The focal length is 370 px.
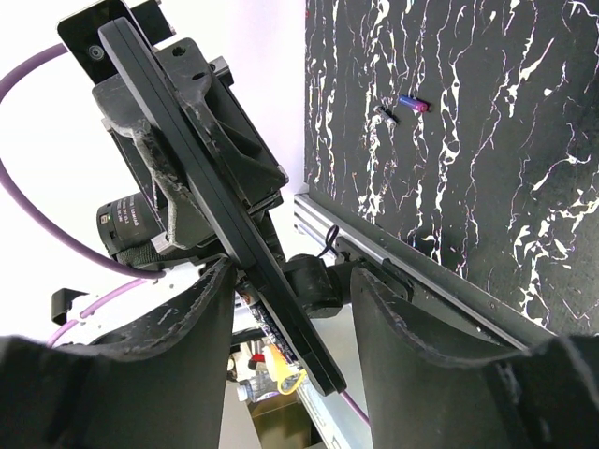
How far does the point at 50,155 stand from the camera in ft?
2.007

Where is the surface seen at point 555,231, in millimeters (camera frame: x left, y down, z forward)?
(-210, 3, 301)

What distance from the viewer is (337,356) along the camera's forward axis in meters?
0.744

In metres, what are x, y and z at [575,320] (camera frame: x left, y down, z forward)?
(-0.223, 0.075, 0.297)

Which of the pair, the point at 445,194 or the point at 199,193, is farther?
the point at 445,194

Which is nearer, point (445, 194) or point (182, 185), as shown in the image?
point (182, 185)

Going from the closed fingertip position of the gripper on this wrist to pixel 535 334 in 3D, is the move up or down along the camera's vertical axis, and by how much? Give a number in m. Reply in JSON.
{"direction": "down", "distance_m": 0.078}

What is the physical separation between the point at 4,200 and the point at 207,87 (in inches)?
23.94

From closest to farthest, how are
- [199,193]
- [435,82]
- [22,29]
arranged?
[199,193]
[435,82]
[22,29]

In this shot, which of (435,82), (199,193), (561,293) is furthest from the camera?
(435,82)

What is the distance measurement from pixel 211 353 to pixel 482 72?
1.186 feet

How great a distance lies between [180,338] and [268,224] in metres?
0.265

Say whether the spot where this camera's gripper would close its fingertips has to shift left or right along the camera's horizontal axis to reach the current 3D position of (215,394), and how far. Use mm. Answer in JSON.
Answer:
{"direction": "left", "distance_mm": 21}

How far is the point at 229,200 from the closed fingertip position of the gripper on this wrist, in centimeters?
4.5

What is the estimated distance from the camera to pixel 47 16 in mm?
542

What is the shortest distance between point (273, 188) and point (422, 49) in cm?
32.3

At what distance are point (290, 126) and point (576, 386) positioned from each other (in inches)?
29.50

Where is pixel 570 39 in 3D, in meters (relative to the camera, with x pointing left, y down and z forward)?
(-0.199, -0.140, 0.269)

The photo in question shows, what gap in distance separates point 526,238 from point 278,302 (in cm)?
29.0

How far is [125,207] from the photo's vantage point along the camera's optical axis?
0.270 metres

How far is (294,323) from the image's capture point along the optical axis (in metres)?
0.127

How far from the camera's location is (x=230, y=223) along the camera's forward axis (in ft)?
0.403

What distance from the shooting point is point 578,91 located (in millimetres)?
269

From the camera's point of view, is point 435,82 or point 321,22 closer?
point 435,82

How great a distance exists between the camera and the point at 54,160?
0.617 metres

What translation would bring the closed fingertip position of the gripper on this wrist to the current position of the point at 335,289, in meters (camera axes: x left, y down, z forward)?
(-0.048, 0.068, 0.376)

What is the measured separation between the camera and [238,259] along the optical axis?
12.4cm
